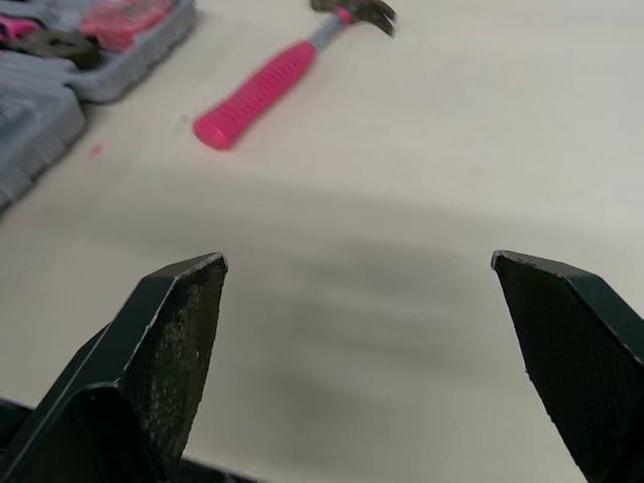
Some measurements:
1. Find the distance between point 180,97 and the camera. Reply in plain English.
Roughly 0.241 metres.
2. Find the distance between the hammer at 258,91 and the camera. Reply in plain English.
Roughly 0.227 metres.
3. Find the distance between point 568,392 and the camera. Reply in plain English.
Roughly 0.071 metres.
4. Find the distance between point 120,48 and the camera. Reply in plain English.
Roughly 0.258 metres.
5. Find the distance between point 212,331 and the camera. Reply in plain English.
Roughly 0.091 metres.
